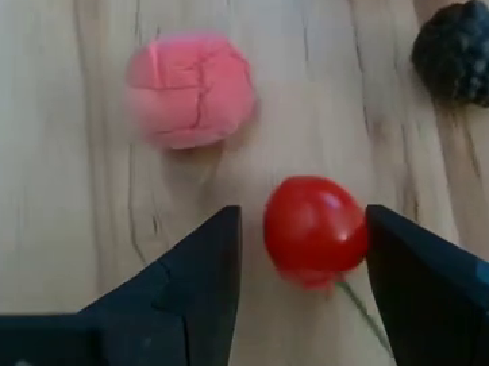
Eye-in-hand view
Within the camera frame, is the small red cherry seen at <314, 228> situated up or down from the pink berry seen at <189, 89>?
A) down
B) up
A
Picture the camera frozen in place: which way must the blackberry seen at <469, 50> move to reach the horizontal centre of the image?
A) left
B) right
A
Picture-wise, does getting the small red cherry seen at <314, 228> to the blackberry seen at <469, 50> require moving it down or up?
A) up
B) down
A
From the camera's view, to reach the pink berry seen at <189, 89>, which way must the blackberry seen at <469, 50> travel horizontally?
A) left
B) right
A
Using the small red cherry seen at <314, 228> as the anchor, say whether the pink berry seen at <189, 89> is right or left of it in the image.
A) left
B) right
A
